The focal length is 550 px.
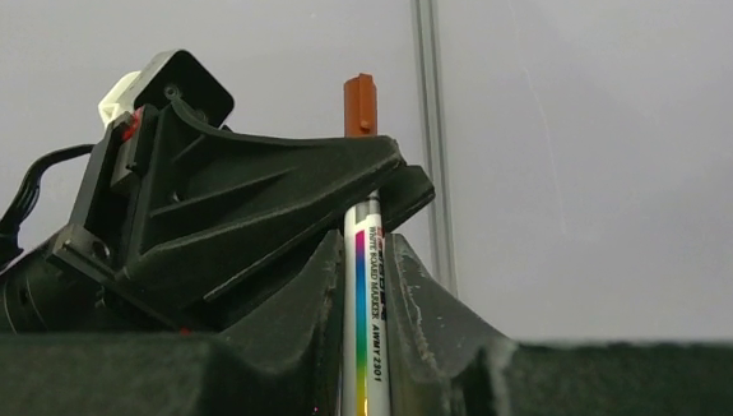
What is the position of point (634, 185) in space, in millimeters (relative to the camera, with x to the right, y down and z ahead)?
(353, -30, 721)

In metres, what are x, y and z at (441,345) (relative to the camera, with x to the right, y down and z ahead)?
(0.010, 0.019, 0.078)

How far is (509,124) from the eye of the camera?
0.84m

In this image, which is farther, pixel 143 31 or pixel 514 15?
pixel 514 15

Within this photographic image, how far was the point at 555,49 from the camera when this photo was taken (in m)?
0.76

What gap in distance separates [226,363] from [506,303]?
3.087 ft

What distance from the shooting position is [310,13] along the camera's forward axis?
785mm

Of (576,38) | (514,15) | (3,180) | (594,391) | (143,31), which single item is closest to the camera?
(594,391)

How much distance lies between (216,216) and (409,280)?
0.283ft

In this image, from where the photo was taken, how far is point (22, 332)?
0.20m

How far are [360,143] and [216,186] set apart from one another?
5.7cm

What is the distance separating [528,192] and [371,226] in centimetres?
74.3

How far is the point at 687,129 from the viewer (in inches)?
25.74

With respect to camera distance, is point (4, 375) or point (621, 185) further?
point (621, 185)

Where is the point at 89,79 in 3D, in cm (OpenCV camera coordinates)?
(-31.8, -14.7, 62.5)

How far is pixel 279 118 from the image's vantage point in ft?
2.53

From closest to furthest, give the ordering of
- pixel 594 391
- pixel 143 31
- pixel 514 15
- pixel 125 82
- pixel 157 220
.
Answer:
1. pixel 594 391
2. pixel 157 220
3. pixel 125 82
4. pixel 143 31
5. pixel 514 15

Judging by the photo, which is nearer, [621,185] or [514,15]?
[621,185]

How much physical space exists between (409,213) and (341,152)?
2.8 cm

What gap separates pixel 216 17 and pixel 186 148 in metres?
0.56

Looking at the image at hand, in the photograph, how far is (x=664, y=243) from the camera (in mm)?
709

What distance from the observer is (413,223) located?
0.97 metres

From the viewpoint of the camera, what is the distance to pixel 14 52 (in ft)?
1.95
